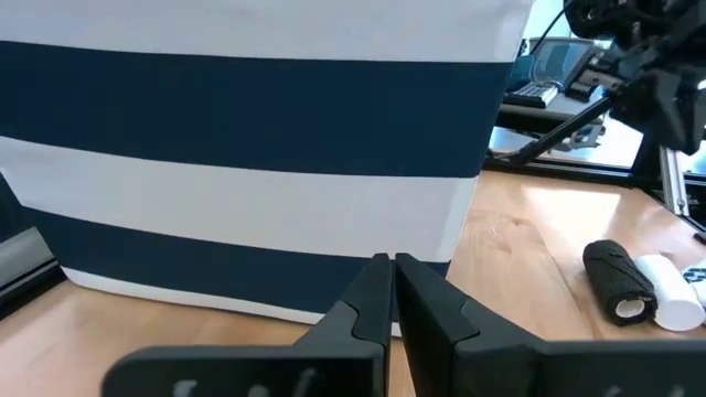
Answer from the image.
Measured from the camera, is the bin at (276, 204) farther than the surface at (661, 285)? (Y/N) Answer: N
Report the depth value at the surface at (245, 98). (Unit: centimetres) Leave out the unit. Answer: 20
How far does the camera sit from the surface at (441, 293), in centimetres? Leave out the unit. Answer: 8
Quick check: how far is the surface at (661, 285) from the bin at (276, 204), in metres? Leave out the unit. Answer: 0.36
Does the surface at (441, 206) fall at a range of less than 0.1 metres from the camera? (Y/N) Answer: N
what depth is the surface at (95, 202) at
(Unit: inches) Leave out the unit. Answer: 10
